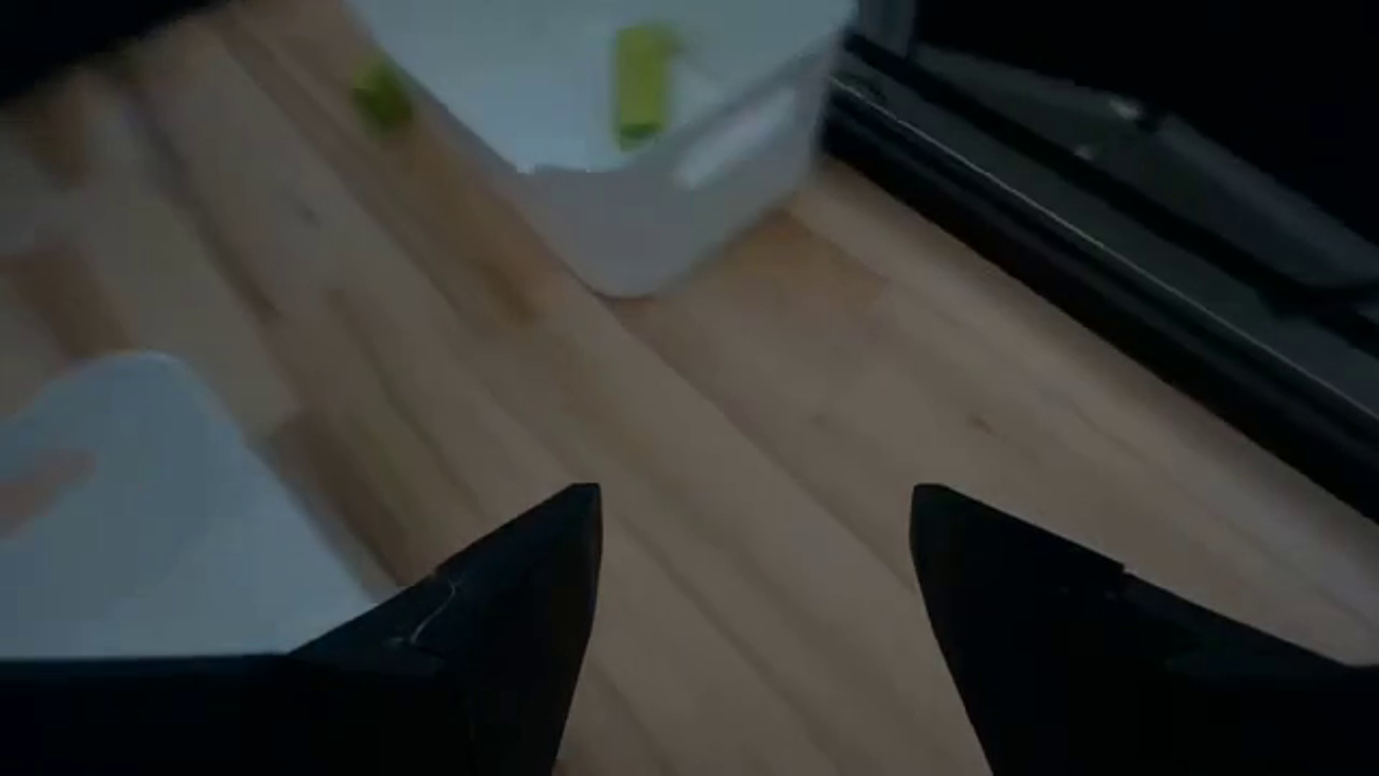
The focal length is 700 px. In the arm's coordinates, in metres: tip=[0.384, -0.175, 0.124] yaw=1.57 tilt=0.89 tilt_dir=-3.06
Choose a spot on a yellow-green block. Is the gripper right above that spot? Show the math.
Yellow-green block: pixel (643, 44)
Spot straight below the gripper: (769, 657)
Gap right in the picture ≈ -0.047 m
Gap up in the picture ≈ 0.283 m
Picture right, in the arm's axes = (cos(yaw), sin(yaw)) = (cos(1.57), sin(1.57)) = (0.001, 1.000)
Picture up, in the arm's axes = (-sin(yaw), cos(yaw)) = (-1.000, 0.001)
Move = gap right × picture right + gap up × picture up = -0.047 × (0.001, 1.000) + 0.283 × (-1.000, 0.001) = (-0.283, -0.047) m
New position = tip + move = (0.384, -0.175) + (-0.283, -0.047) = (0.101, -0.222) m
Length of the move = √((-0.283)² + (-0.047)²) = 0.287 m
Lined up (within 0.02 m)? 0.287 ≥ 0.02, so no
